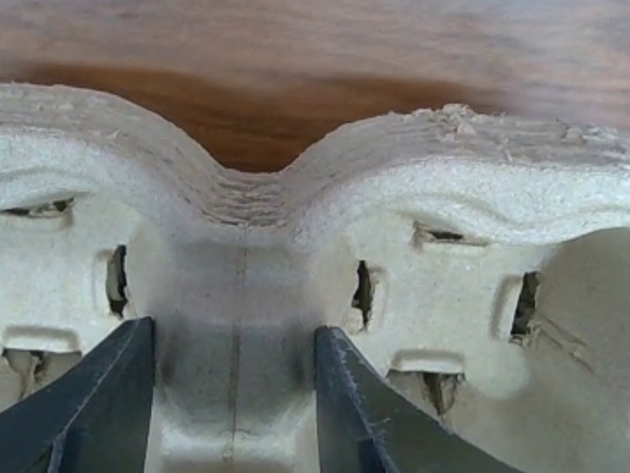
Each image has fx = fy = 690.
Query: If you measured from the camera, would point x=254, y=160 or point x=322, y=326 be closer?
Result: It's point x=322, y=326.
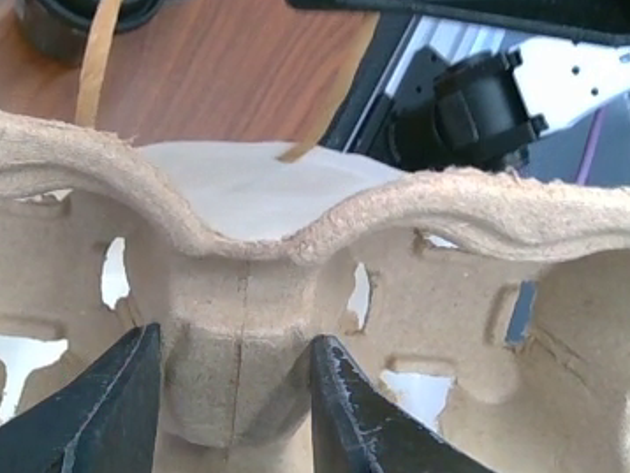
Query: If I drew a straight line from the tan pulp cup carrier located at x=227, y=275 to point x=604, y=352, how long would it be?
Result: That's roughly 9 centimeters.
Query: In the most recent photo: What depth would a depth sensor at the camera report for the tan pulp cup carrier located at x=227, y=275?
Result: Approximately 14 centimeters.
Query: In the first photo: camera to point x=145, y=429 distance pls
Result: The camera is 13 centimeters from point x=145, y=429.
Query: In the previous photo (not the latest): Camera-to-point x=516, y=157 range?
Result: Estimated at 13 centimeters.
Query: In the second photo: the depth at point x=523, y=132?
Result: About 49 centimeters.
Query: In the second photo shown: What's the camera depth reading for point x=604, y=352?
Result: About 16 centimeters from the camera.
